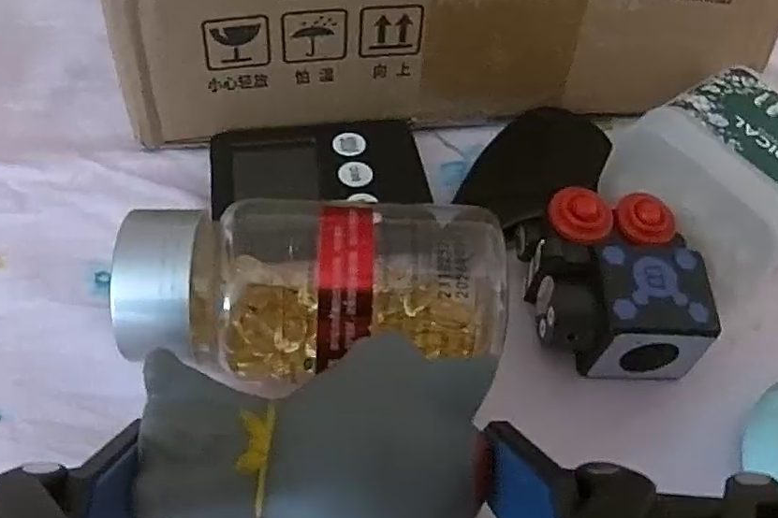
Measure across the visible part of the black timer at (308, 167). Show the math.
Real size ≈ 6.9 cm
Endpoints: (209, 175), (420, 160)
Size in the image = √((420 − 209)² + (175 − 160)²) = 212 px
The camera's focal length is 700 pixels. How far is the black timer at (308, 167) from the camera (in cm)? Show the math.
Distance from the camera = focal length × real size / size in the image = 700 × 6.9 / 212 = 22.8 cm
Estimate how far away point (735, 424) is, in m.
0.176
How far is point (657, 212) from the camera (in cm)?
18.6
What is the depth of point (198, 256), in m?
0.158
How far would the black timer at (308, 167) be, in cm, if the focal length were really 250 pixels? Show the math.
Distance from the camera = focal length × real size / size in the image = 250 × 6.9 / 212 = 8.1 cm
